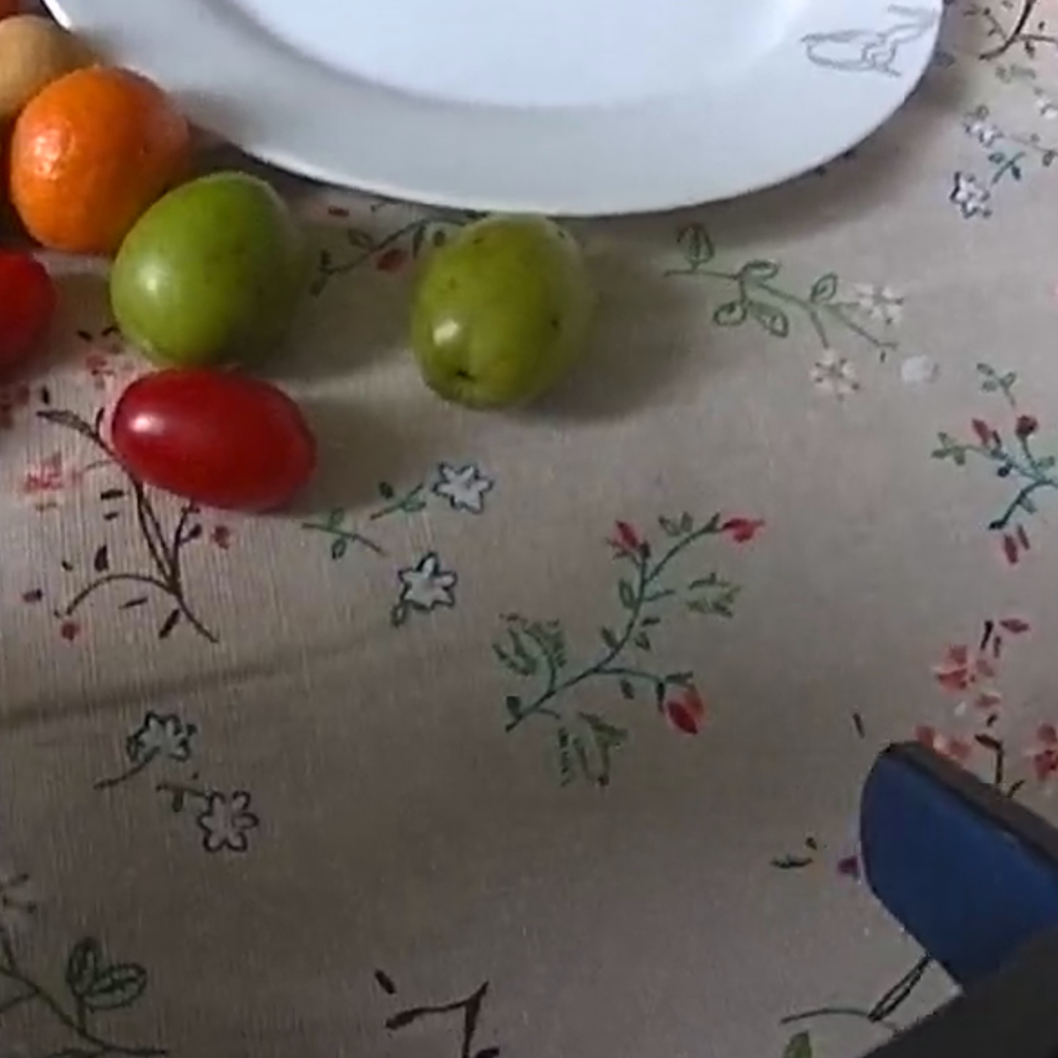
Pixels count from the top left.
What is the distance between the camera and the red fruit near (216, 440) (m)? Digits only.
0.198

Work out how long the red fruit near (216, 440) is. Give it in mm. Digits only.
32

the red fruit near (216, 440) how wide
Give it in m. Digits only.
0.020

